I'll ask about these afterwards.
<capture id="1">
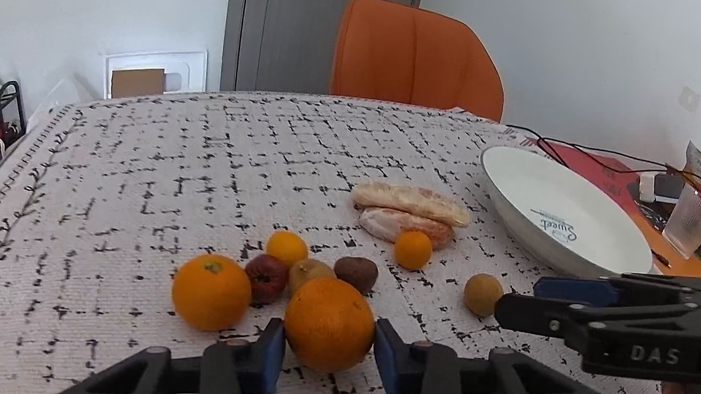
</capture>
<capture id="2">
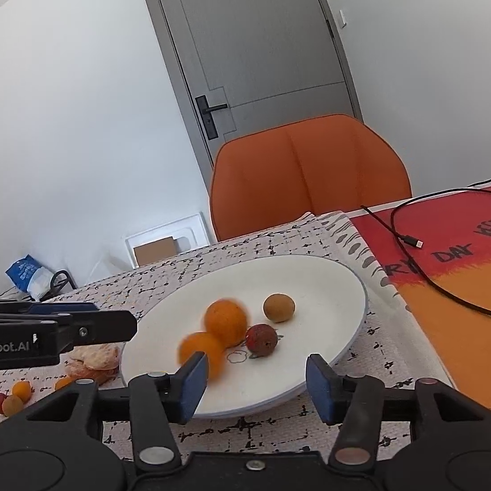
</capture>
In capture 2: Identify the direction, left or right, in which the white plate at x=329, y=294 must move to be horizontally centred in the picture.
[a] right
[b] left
[b]
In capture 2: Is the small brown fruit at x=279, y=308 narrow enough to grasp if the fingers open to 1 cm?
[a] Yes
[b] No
[b]
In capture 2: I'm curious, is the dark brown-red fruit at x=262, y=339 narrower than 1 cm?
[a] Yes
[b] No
[b]
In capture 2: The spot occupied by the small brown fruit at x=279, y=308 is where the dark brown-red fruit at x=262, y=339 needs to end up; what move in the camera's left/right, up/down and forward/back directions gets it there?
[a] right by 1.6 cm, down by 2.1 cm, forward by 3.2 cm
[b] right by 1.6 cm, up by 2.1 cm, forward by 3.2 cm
[b]
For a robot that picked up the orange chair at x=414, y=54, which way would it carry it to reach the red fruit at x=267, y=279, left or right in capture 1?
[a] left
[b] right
[a]
